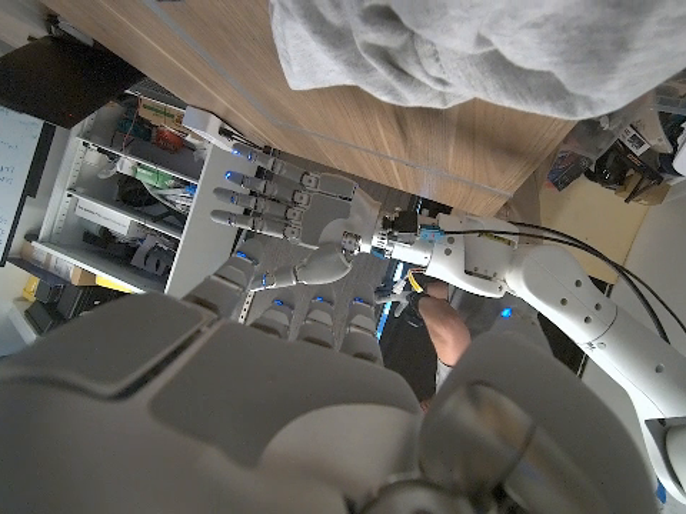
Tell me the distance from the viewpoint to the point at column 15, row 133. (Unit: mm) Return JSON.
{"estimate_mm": 1741}
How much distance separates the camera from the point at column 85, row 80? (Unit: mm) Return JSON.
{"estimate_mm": 673}
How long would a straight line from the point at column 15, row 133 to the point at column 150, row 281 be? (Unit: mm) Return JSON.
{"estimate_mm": 881}
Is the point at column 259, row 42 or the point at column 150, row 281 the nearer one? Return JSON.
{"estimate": "point at column 259, row 42"}
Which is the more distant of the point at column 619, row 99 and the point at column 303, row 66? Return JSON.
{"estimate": "point at column 303, row 66"}
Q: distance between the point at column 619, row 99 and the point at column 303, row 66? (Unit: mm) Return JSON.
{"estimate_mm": 202}
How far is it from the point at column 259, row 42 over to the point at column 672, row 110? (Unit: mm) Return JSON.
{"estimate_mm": 1405}
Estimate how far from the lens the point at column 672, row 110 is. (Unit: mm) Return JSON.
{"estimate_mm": 996}
